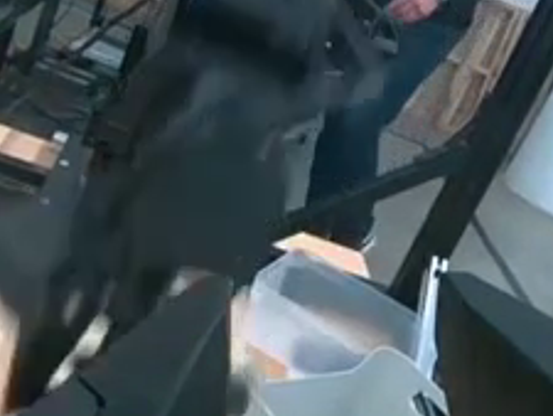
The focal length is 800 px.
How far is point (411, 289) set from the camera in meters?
0.905

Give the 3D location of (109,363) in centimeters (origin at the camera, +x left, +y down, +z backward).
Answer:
(1.6, 1.5, -7.6)

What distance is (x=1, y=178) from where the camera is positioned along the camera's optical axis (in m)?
0.851

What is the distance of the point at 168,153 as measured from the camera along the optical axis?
0.303m

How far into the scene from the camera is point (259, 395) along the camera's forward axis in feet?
2.114

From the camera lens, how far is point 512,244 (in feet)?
12.347

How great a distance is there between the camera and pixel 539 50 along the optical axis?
80.8 centimetres

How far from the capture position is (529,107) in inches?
32.90

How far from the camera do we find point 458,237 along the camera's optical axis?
2.908ft

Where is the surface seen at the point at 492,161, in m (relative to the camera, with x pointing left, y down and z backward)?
(-0.231, -0.051, -0.852)

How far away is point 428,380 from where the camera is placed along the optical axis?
0.713 m
